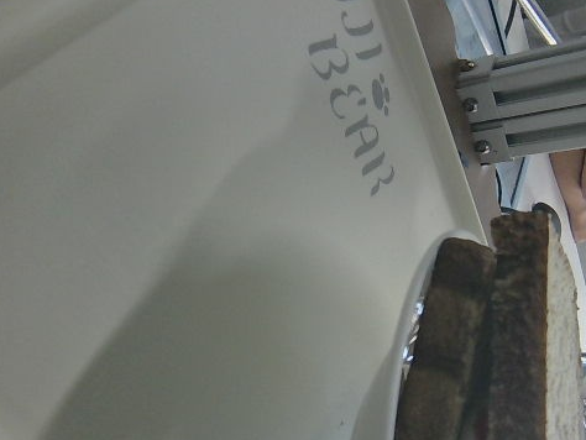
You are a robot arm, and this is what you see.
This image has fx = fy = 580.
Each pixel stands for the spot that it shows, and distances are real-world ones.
The distance of the spot at pixel [523, 219] from the spot at pixel [218, 127] is about 99 mm.
Out of the spot at pixel [523, 219] and the spot at pixel [218, 127], the one further from the camera is the spot at pixel [218, 127].
Relative to the camera, the spot at pixel [155, 194] sits at a depth of 166 mm.
In this image, the depth of the spot at pixel [394, 161] is roughly 294 mm.
The estimated distance from the spot at pixel [394, 161] to the spot at pixel [521, 298] is 158 mm.
The spot at pixel [246, 48] sits 206 mm from the camera.
Depth comparison of the spot at pixel [214, 256] and the spot at pixel [521, 298]: the farther is the spot at pixel [214, 256].
